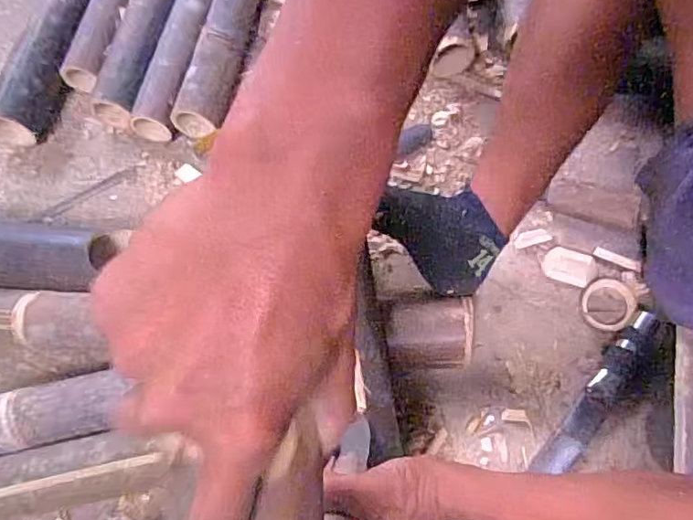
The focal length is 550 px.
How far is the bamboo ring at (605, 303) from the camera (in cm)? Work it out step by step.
Edges: (608, 277), (608, 337)
Actual size ~ 7.2 cm
Apparent size = 337 - 277 = 60 px
Distance from the camera = focal length * actual size / apparent size = 550 * 7.2 / 60 = 66.0 cm
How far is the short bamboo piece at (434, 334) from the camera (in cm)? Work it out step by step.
Edges: (385, 333), (474, 333)
Actual size ~ 10.1 cm
Apparent size = 474 - 385 = 89 px
Distance from the camera = focal length * actual size / apparent size = 550 * 10.1 / 89 = 62.4 cm
